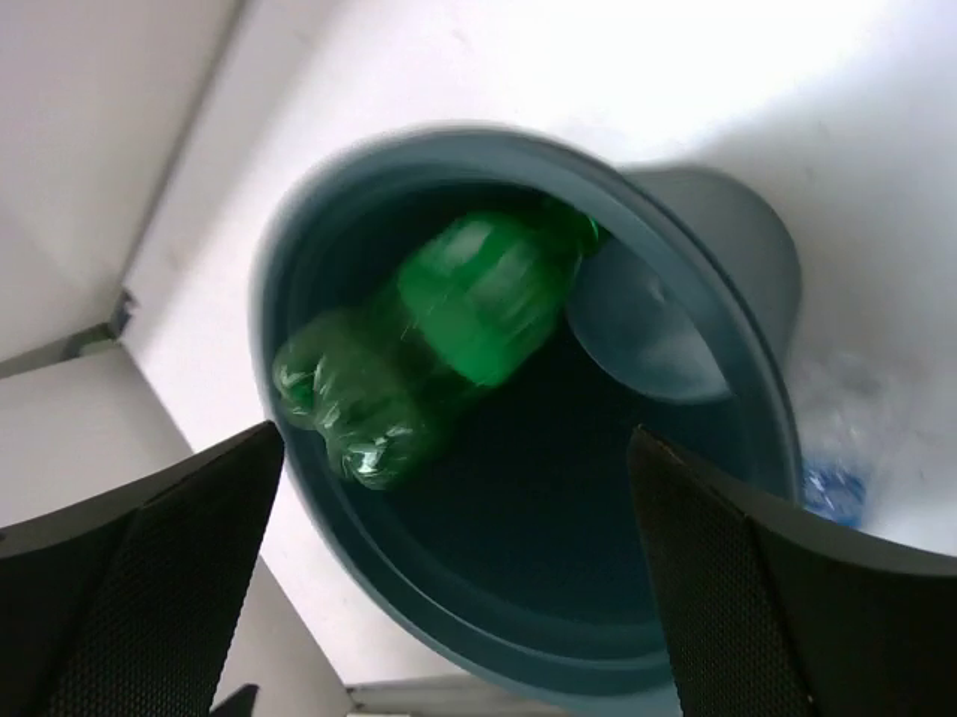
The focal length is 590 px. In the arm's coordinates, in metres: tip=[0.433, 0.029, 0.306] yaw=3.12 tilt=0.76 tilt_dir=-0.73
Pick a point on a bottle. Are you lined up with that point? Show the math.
Bottle: pixel (361, 395)
Spot straight below the gripper: (739, 243)
Gap right in the image ~ -0.088 m
Gap up in the image ~ -0.036 m
Image right, in the arm's axes = (cos(yaw), sin(yaw)) = (cos(3.12), sin(3.12)) = (-1.000, 0.022)
Image up, in the arm's axes = (-sin(yaw), cos(yaw)) = (-0.022, -1.000)
Move = gap right * image right + gap up * image up = -0.088 * (-1.000, 0.022) + (-0.036) * (-0.022, -1.000) = (0.089, 0.034) m
New position = tip + move = (0.433, 0.029) + (0.089, 0.034) = (0.522, 0.063) m
Length of the move = sqrt(0.089**2 + 0.034**2) = 0.095 m
Lined up (within 0.02 m)? 0.095 >= 0.02, so no
